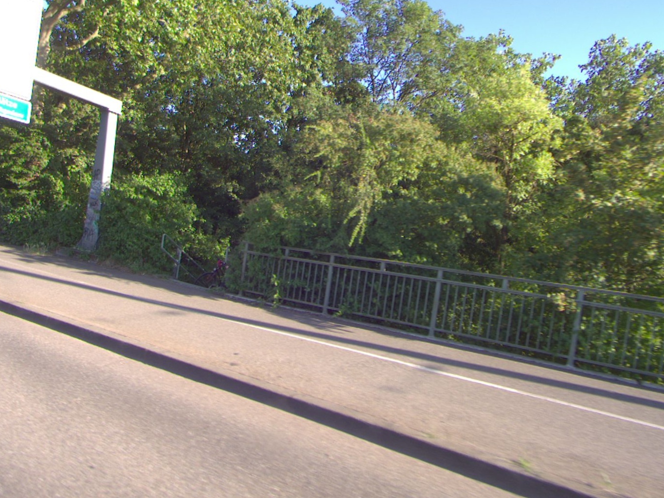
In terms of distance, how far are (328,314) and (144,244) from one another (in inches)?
224

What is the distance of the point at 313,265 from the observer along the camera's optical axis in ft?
33.3

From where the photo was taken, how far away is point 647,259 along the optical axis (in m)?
7.32

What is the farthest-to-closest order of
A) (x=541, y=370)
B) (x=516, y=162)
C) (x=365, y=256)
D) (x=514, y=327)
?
1. (x=516, y=162)
2. (x=365, y=256)
3. (x=514, y=327)
4. (x=541, y=370)

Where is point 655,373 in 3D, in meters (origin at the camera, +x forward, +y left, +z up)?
(7.38, -4.82, -1.79)

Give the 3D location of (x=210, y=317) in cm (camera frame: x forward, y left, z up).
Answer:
(779, 199, -109)

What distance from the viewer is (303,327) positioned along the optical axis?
318 inches

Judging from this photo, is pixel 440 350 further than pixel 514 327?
No

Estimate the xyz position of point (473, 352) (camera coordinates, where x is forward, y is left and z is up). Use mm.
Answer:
(7905, -2292, -1624)

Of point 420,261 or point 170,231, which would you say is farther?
point 170,231

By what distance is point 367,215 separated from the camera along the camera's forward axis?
904 cm

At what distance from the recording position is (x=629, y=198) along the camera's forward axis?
899 centimetres

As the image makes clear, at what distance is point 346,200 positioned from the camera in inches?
386

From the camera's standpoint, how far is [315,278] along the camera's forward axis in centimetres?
1014

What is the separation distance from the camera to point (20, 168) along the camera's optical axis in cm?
1421

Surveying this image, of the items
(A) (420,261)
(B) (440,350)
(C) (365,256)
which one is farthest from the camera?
(C) (365,256)

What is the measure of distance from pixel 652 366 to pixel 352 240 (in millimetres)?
4891

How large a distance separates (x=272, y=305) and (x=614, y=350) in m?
6.08

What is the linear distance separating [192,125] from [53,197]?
516 centimetres

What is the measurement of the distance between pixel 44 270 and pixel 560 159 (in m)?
11.2

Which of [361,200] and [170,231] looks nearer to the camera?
[361,200]

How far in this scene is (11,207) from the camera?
1467 centimetres

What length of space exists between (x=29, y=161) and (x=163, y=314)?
11.6 metres
